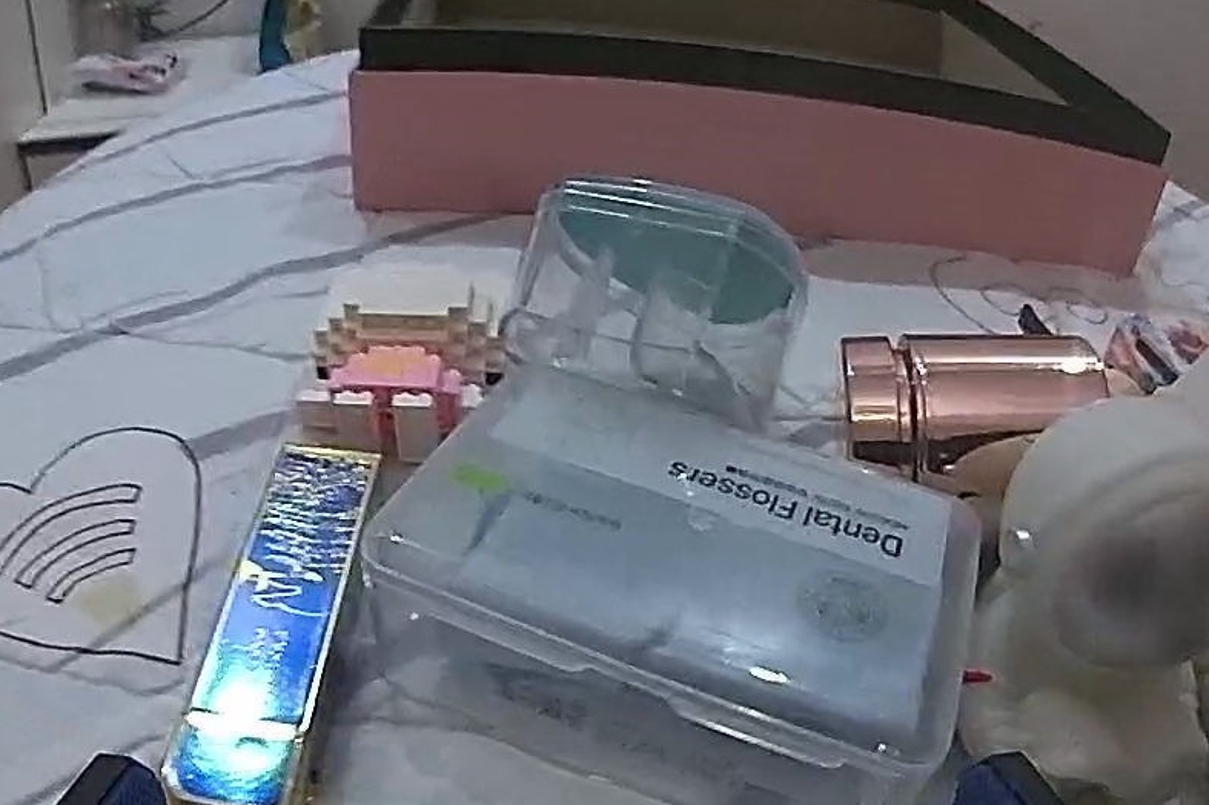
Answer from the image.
Q1. Which way, right or left, should the blue carton at (x=275, y=647) be pushed, as seen from the camera, to bring it to the middle of the picture?
[A] left
[B] right
A1. [B] right

Q2. If a hook dragged the blue carton at (x=275, y=647) horizontally until it reached the nearer side edge of the picture, would it move right or left?
[A] right
[B] left
A2. [B] left

